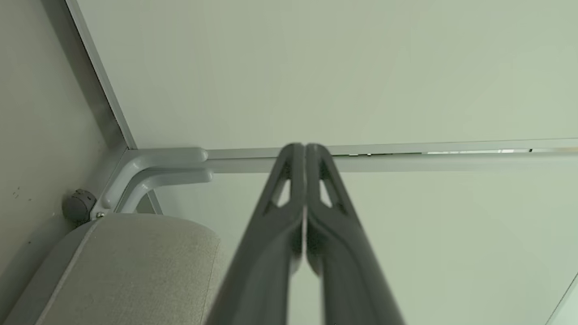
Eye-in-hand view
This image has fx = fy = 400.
Input: Along the viewing direction, how far away is the point at x=17, y=79? Round it. Use a full sentence.
Output: The camera is separated from the point at x=17, y=79 by 66 cm.
Input: what's the real distance the point at x=319, y=87 to the point at x=44, y=301
Round it. Use a full sentence.
Output: In the real scene, the point at x=319, y=87 and the point at x=44, y=301 are separated by 58 cm, point to point.
Input: Does the gap between the lens and the point at x=403, y=88 exceed 100 cm?
Output: No.
Input: If you measured straight from the point at x=17, y=79 to the point at x=528, y=138 with a ruler, what would you get? Round it. Use a full sentence.
Output: The estimated distance from the point at x=528, y=138 to the point at x=17, y=79 is 98 cm.
Input: Can you tell how far the point at x=138, y=40 is from the camera? Round it. Use a full sentence.
Output: Along the camera's viewing axis, the point at x=138, y=40 is 73 cm out.
Input: How far is the point at x=403, y=88 away from the point at x=138, y=40? Round it. Use a full sentence.
Output: As the crow flies, the point at x=403, y=88 to the point at x=138, y=40 is 52 cm.
Input: From the viewpoint of this shot, is the point at x=44, y=301 under 35 cm away?
Output: No.
